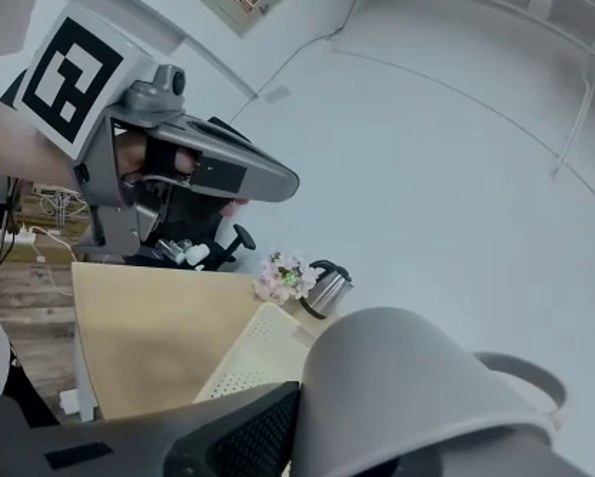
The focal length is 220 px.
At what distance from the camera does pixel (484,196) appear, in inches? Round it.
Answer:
Around 31 in.
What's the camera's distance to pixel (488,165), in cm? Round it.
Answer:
Around 78 cm.
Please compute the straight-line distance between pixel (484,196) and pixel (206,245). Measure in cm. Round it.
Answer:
Around 144 cm.
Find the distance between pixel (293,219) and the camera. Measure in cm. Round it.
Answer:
Around 124 cm.
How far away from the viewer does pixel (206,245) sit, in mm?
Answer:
Around 1231 mm.
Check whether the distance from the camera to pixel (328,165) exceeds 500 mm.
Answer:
Yes.
